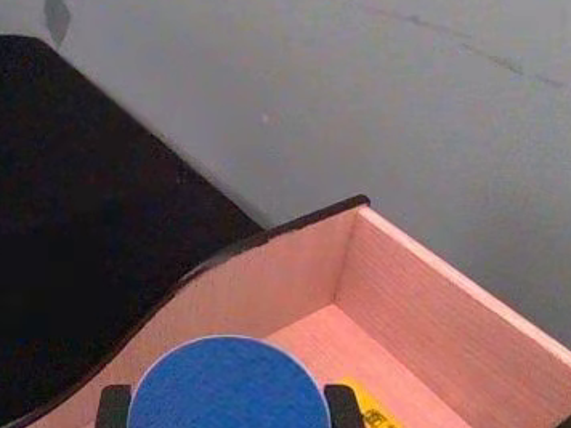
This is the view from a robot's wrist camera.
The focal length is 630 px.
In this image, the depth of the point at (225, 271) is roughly 227 millimeters.
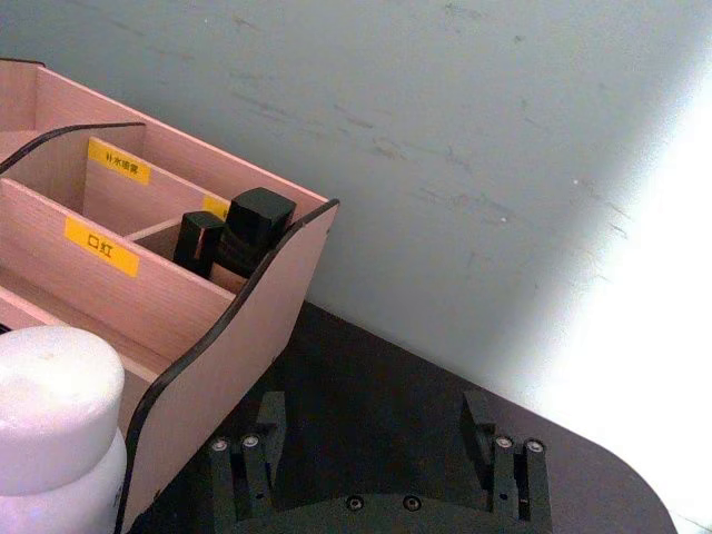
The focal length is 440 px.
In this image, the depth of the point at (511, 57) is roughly 335 millimeters.
